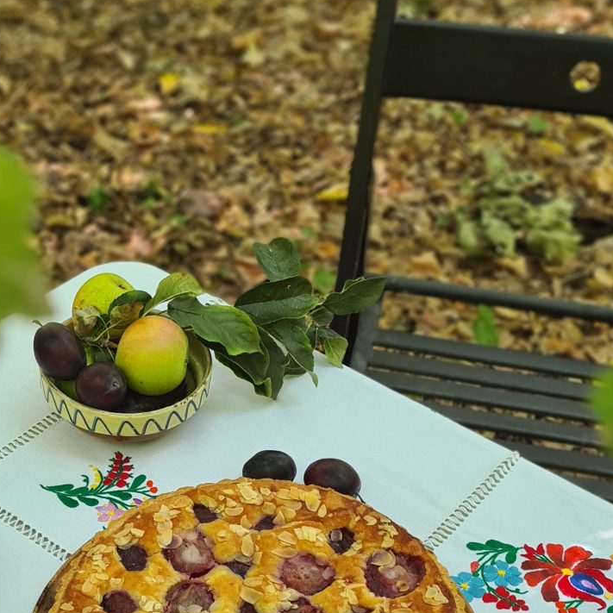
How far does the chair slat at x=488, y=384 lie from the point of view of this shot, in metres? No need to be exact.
Roughly 1.7m.
